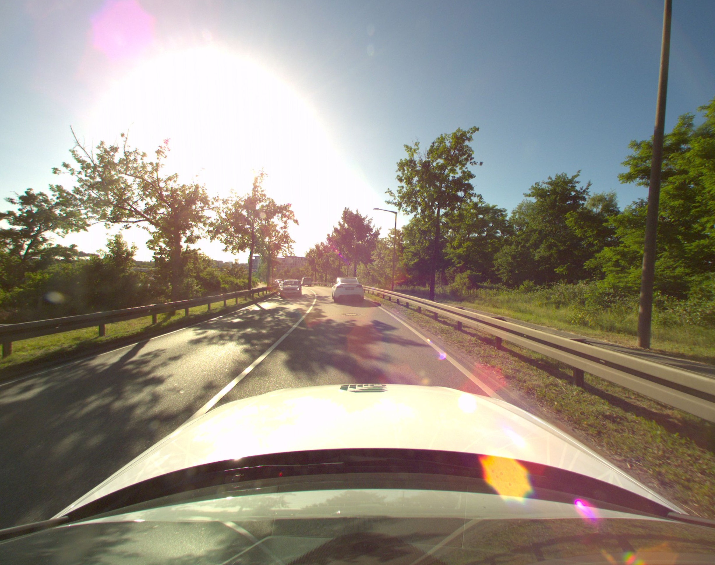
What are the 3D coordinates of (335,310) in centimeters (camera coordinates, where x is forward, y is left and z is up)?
(1333, 104, -131)

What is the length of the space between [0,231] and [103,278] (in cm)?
774

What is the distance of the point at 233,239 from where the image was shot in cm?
2100

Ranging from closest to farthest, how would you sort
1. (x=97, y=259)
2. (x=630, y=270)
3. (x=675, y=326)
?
(x=675, y=326) < (x=97, y=259) < (x=630, y=270)

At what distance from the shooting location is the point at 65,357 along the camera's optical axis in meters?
5.62

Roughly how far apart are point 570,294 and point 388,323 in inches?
468

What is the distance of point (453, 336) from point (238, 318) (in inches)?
327

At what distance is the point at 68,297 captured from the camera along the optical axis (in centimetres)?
1079

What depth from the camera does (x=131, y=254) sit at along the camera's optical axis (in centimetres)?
1348

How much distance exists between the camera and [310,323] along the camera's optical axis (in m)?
9.64

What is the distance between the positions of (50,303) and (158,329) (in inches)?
240

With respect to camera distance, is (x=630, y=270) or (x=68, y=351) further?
(x=630, y=270)

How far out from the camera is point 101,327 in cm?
734

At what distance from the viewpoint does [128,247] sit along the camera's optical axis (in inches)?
525

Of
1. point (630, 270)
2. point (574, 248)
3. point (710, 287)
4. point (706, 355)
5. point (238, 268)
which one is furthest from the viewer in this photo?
point (238, 268)

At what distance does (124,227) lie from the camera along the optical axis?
10.2m

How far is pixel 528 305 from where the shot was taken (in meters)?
15.0

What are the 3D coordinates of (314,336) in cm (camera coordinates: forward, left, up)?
(747, 113, -140)

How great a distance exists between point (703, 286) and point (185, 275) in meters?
30.1

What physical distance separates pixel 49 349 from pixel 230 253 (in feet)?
56.9

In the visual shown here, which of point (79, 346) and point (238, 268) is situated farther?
point (238, 268)

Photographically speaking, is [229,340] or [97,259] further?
[97,259]

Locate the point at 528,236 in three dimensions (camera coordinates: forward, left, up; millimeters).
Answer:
(23607, -14401, 3814)
